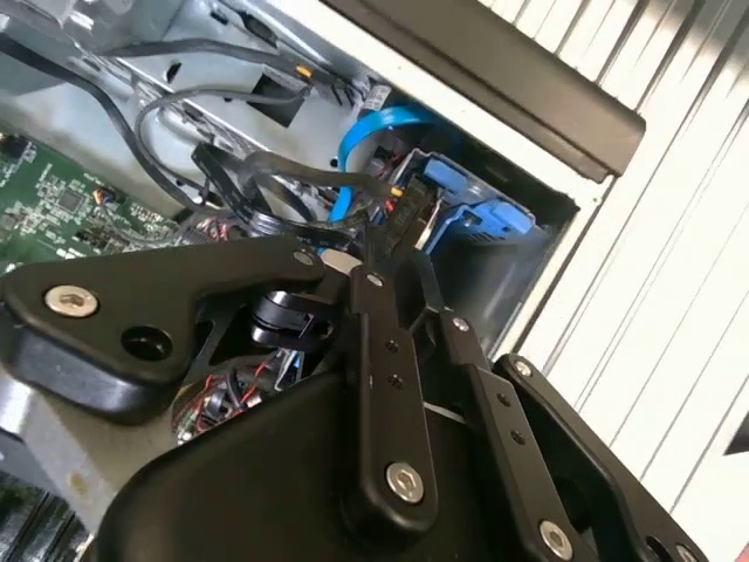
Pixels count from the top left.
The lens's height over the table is 0.34 m.
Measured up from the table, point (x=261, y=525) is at 0.29 m.
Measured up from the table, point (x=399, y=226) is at 0.15 m.
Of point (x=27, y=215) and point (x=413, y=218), point (x=413, y=218) is higher.
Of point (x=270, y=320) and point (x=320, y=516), point (x=270, y=320) is lower.
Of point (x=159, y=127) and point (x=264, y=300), point (x=159, y=127) is lower.
